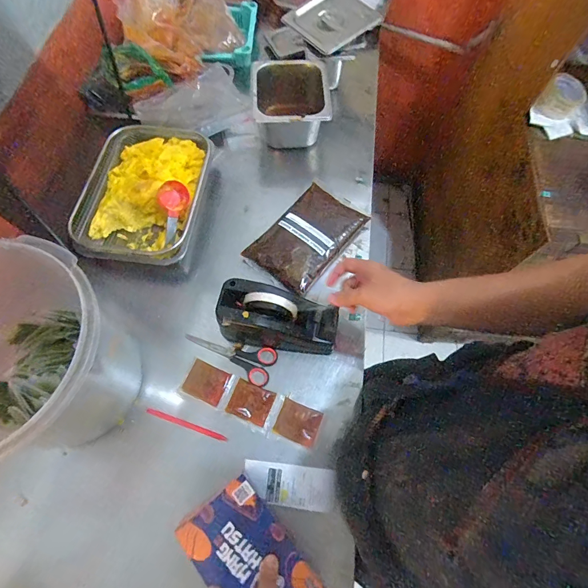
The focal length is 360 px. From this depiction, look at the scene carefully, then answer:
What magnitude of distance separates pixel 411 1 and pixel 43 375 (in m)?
1.353

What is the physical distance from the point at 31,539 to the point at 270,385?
1.962 feet

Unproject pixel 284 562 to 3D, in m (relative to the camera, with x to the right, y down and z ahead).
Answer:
(-0.012, 0.346, 0.459)

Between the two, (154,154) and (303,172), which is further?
(303,172)

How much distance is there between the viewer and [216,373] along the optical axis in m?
0.595

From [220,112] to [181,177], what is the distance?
0.188 metres

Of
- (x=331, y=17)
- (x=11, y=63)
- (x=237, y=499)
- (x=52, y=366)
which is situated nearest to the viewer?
(x=237, y=499)

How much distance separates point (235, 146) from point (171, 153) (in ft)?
0.512

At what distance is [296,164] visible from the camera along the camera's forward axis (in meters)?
0.811

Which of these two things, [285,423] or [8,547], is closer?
[285,423]

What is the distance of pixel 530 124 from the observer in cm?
87.1

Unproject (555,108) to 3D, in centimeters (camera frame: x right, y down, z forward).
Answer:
(61.2, -43.4, 83.2)

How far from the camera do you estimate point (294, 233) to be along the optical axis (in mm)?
677

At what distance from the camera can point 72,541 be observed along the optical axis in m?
0.738

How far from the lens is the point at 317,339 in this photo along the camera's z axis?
576 mm

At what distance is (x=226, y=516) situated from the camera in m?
0.476

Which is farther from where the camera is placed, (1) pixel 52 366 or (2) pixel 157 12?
(2) pixel 157 12

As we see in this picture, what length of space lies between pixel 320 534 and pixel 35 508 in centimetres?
60.9

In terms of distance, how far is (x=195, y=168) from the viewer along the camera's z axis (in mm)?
716

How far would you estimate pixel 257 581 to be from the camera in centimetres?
44.5

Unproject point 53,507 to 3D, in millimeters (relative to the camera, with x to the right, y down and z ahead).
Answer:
(-503, 447, 745)

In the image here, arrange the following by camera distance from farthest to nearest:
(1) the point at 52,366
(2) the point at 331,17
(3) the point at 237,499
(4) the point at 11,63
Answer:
1. (2) the point at 331,17
2. (4) the point at 11,63
3. (1) the point at 52,366
4. (3) the point at 237,499

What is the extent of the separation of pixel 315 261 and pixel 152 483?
2.154 ft
